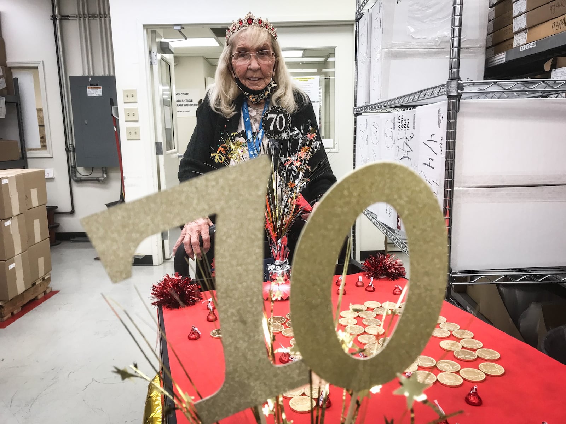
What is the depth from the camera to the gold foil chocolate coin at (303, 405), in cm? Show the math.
Edge pixels: (288, 404), (315, 404)
Real size parallel to the image plane ≈ 5.0 cm
Size in the image = 315 − 288 = 27 px
Focal length ≈ 410 px
Depth = focal length × real size ÷ size in the image = 410 × 5.0 ÷ 27 = 75.9 cm
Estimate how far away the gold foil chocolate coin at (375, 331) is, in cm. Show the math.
Edge pixels: (364, 330), (384, 331)
Real size parallel to the image plane ≈ 5.0 cm
Size in the image = √((384 − 364)² + (331 − 330)²) = 20 px
Depth = focal length × real size ÷ size in the image = 410 × 5.0 ÷ 20 = 102.5 cm
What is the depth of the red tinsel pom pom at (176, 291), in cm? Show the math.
Edge pixels: (150, 294), (201, 294)
Real size parallel to the image plane ≈ 15.1 cm
Size in the image = 201 − 150 = 51 px
Depth = focal length × real size ÷ size in the image = 410 × 15.1 ÷ 51 = 121.4 cm
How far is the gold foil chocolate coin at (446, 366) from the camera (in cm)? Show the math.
Edge pixels: (436, 365), (460, 367)
Real size parallel to the image plane ≈ 5.4 cm
Size in the image = √((460 − 436)² + (367 − 365)²) = 24 px
Depth = focal length × real size ÷ size in the image = 410 × 5.4 ÷ 24 = 92.2 cm
